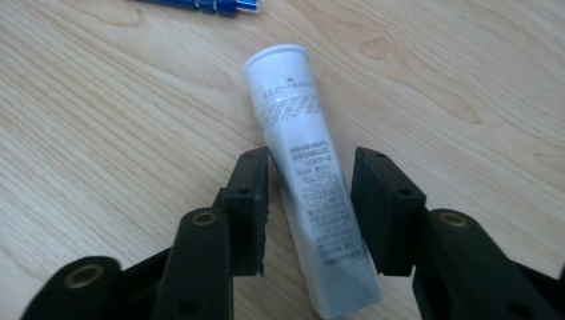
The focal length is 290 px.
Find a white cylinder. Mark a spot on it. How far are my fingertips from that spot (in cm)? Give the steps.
Where the fingertips would meet: pixel (304, 182), depth ≈ 11.2 cm
White cylinder: pixel (336, 264), depth ≈ 8.1 cm
Forward = object depth − fingertip depth = 8.1 − 11.2 = -3.1 cm
Right of the fingertips ≈ 0.6 cm
Down from the fingertips ≈ 2.1 cm
Straight-line distance = √(forward² + right² + down²) = √((-3.1)² + 0.6² + 2.1²) = 3.8 cm
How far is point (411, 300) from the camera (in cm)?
10.7
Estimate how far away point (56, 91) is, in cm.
11.3
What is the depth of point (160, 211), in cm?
10.6
